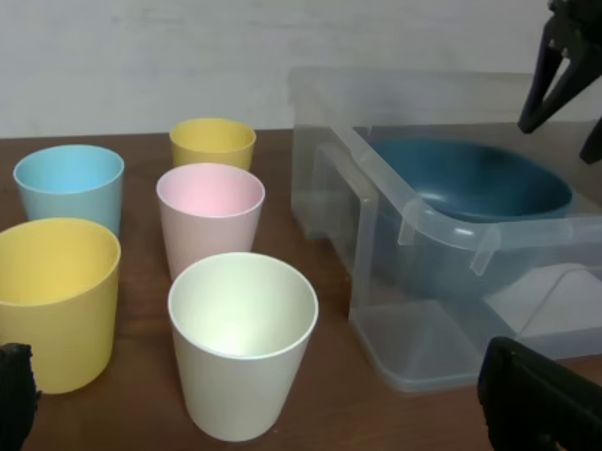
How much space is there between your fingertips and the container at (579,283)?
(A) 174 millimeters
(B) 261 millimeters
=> B
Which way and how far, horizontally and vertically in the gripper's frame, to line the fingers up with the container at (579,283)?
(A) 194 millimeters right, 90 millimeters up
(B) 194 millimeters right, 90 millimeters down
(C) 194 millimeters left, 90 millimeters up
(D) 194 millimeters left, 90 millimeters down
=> B
